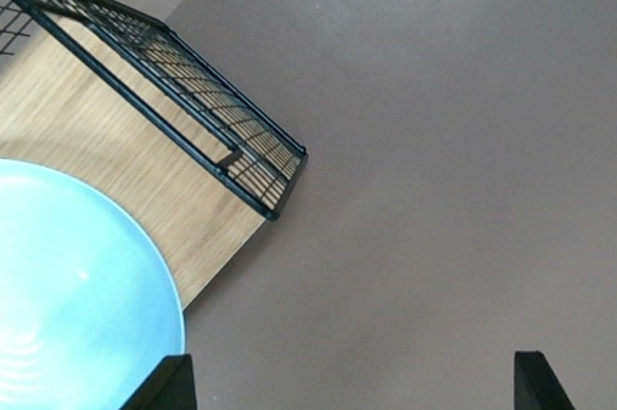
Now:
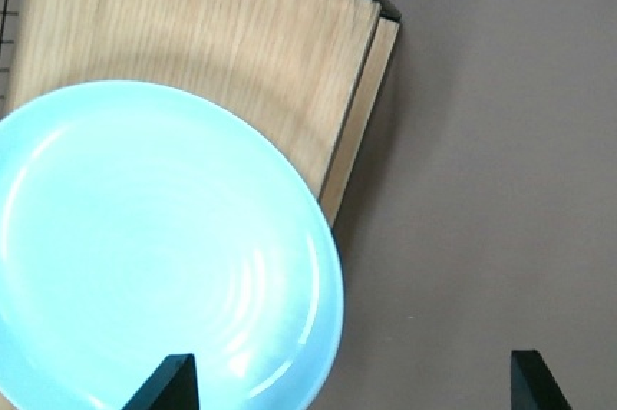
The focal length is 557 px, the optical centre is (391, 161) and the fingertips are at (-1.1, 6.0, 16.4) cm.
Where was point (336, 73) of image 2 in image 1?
[237, 227]
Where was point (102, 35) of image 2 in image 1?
[62, 121]
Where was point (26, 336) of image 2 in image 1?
out of view
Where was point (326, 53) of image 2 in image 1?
[234, 212]
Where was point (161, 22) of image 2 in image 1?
[117, 133]
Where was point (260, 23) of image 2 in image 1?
[194, 169]
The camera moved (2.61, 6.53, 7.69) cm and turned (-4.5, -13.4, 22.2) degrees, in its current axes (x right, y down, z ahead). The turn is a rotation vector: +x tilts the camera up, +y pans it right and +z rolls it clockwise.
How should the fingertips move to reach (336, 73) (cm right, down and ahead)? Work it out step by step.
In image 1: (237, 227)
Lens distortion: small
Corrected for the turn = (237, 227) rotated by (4.5, 13.4, -22.2) degrees = (395, 209)
Shift in y = 209 - 73 = 136 px
Pixels from centre = 209 - 161 = 48 px
Depth = (focal length * move down - pixels from centre * move ahead) / shift = (557 * 6.53 - 48 * 7.69) / 136 = (3637.21 - 369.12) / 136 = 3268.09 / 136 = 24.0 cm
Right of the camera = (x - centre x) * depth / focal length = (336 - 391) * 24.0 / 557 = -2.4 cm
Down from the camera = (y - centre y) * depth / focal length = (73 - 161) * 24.0 / 557 = -3.8 cm
From the fingertips = (right, down, depth) - fingertips = (-2.4, -3.8, 24.0) - (-1.1, 6.0, 16.4) = (-1.3, -9.8, 7.6) cm
Between the fingers? no
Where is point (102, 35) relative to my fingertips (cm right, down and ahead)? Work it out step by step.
In image 1: (62, 121)
Lens distortion: small
Corrected for the turn = (62, 121) rotated by (4.5, 13.4, -22.2) degrees = (216, 176)
Shift in y = 176 - 35 = 141 px
Pixels from centre = 176 - 161 = 15 px
Depth = (focal length * move down - pixels from centre * move ahead) / shift = (557 * 6.53 - 15 * 7.69) / 141 = (3637.21 - 115.35) / 141 = 3521.86 / 141 = 25.0 cm
Right of the camera = (x - centre x) * depth / focal length = (102 - 391) * 25.0 / 557 = -13.0 cm
Down from the camera = (y - centre y) * depth / focal length = (35 - 161) * 25.0 / 557 = -5.7 cm
From the fingertips = (right, down, depth) - fingertips = (-13.0, -5.7, 25.0) - (-1.1, 6.0, 16.4) = (-11.9, -11.7, 8.6) cm
Between the fingers? no
